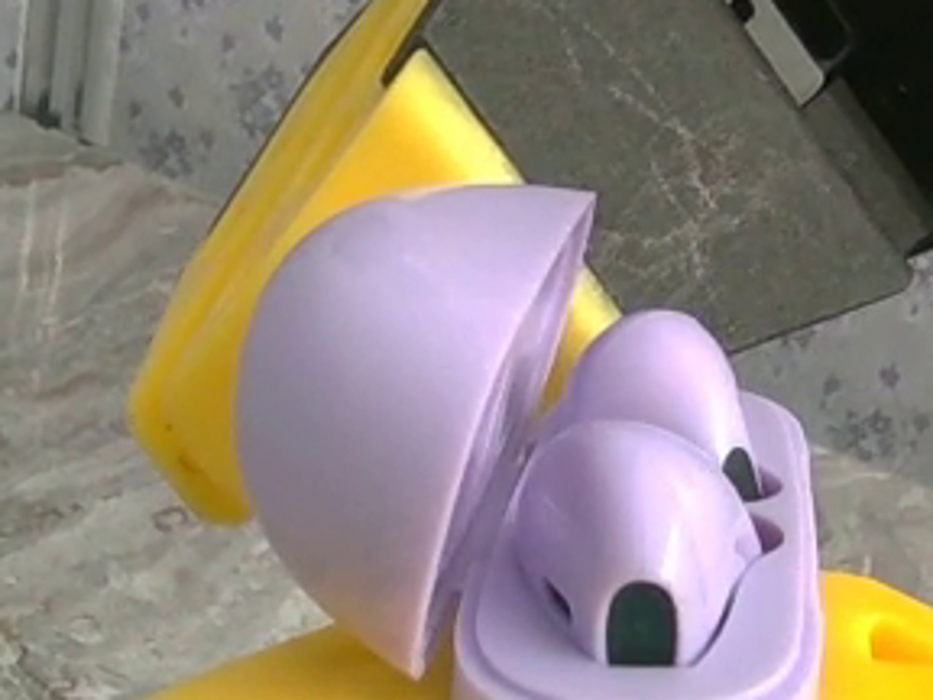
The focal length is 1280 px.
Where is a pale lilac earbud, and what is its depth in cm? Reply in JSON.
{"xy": [633, 529], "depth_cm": 6.6}
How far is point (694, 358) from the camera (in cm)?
8.3
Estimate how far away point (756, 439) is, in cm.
8.8
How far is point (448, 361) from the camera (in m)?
0.068
